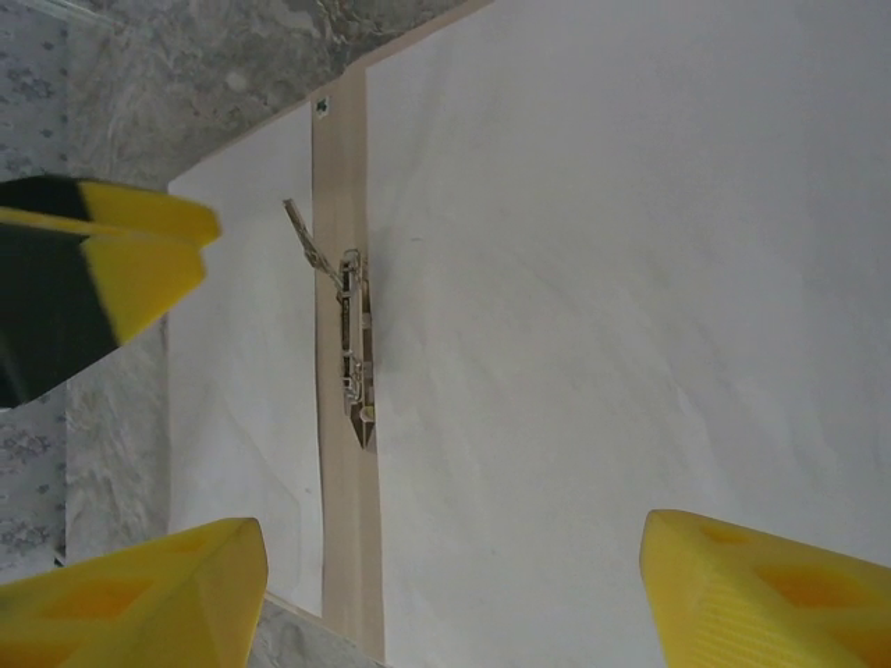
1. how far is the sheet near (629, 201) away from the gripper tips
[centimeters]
14.2
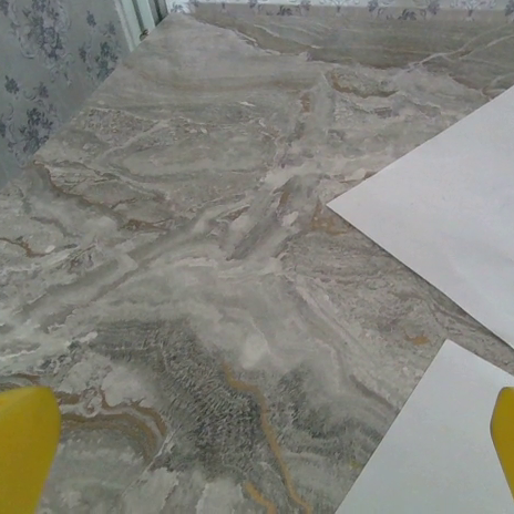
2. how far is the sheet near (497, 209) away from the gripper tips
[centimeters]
17.6
